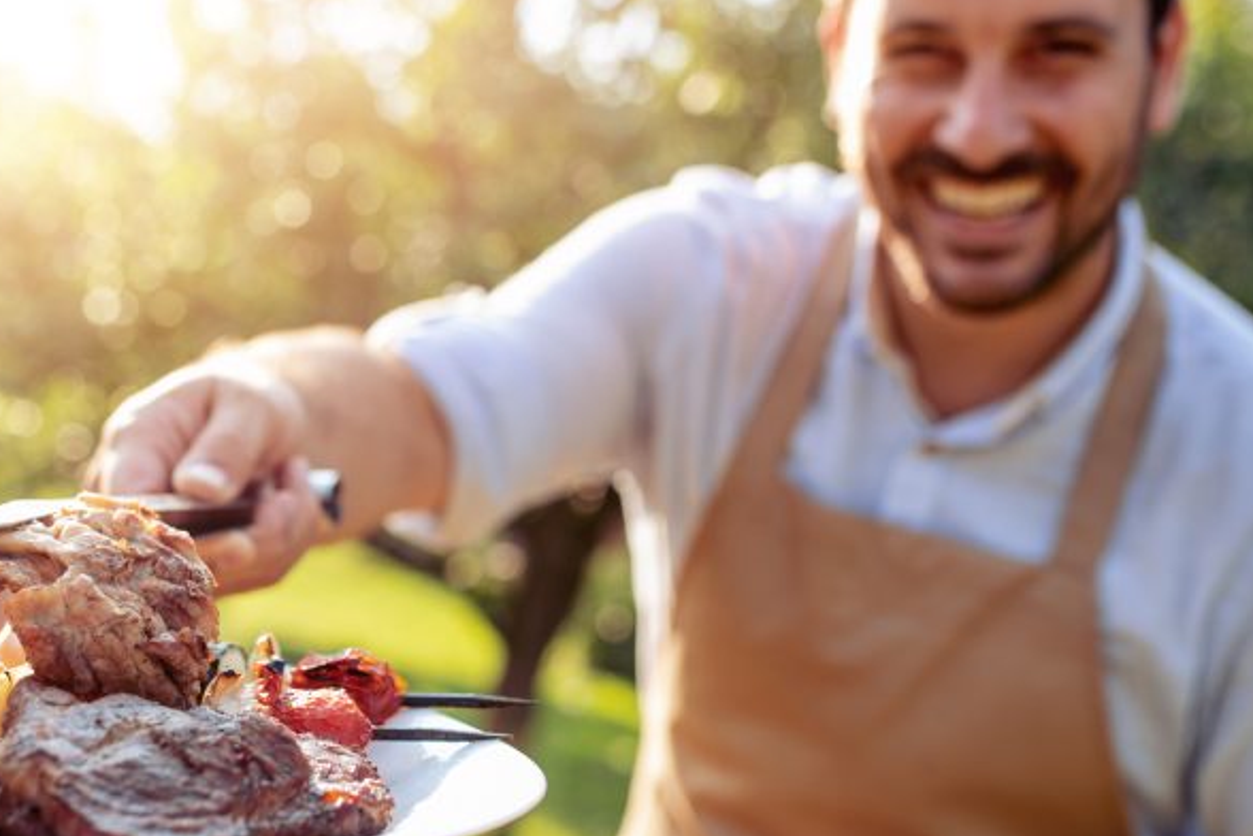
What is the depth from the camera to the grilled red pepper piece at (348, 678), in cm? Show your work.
Opposite edges: (301, 658), (402, 705)
Physical size across the view ≈ 3.9 cm
Size in the image = √((402 − 301)² + (705 − 658)²) = 111 px
Focal length ≈ 2370 px
Distance = focal length × physical size ÷ size in the image = 2370 × 3.9 ÷ 111 = 83.3 cm
